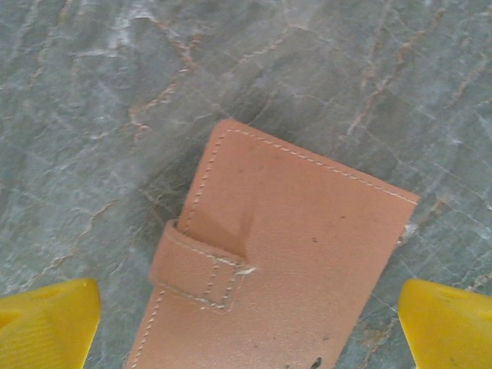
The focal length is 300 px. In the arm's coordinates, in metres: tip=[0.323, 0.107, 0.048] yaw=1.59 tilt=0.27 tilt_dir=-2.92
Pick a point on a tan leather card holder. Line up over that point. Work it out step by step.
Tan leather card holder: at (307, 254)
Where the gripper would land: (252, 274)
Offset right in the image ≈ 0.019 m
Offset up in the image ≈ 0.007 m
Image right, in the arm's axes = (cos(yaw), sin(yaw)) = (cos(1.59), sin(1.59)) = (-0.019, 1.000)
Image up, in the arm's axes = (-sin(yaw), cos(yaw)) = (-1.000, -0.019)
Move = offset right × image right + offset up × image up = 0.019 × (-0.019, 1.000) + 0.007 × (-1.000, -0.019) = (-0.007, 0.019) m
Target = tip + move = (0.323, 0.107) + (-0.007, 0.019) = (0.316, 0.126) m
Length of the move = √((-0.007)² + 0.019²) = 0.02025 m
Lined up before the move (within 0.02 m)? 0.02025 ≥ 0.02, so no
